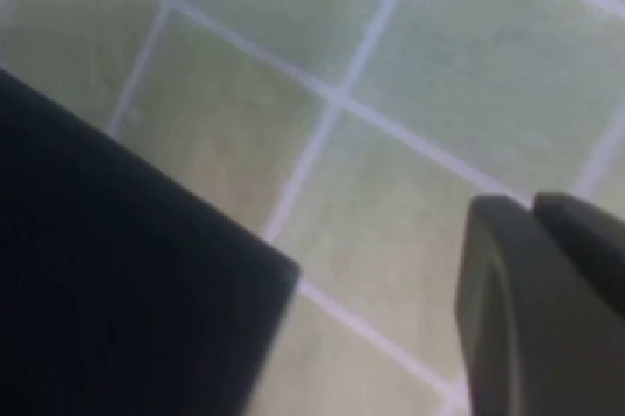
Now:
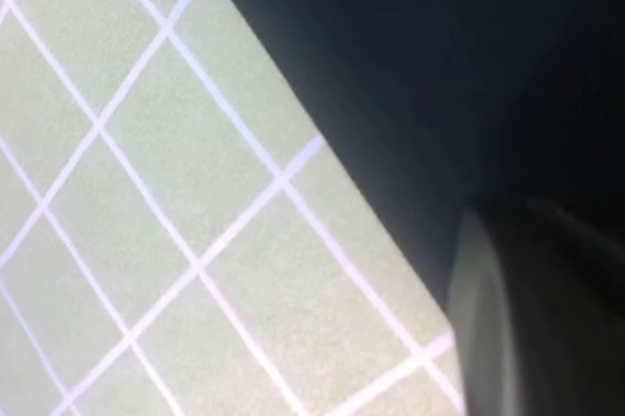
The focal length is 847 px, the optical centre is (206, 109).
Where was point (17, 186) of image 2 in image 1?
out of view
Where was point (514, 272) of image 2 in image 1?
on the gripper
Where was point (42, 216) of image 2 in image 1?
out of view
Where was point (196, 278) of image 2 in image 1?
out of view
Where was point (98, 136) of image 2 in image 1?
out of view
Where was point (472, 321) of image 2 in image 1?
on the gripper
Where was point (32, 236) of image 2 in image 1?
out of view
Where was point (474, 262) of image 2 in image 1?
on the gripper
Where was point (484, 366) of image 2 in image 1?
on the gripper
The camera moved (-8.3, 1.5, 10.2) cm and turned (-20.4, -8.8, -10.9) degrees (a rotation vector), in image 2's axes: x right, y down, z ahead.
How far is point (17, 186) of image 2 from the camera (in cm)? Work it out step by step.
Match in image 1: out of view, so can't triangulate
Depth by eye ≈ 26.8 cm
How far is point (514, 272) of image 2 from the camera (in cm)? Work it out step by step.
Match in image 1: it moves with the camera, so can't triangulate
Depth by eye ≈ 9.6 cm
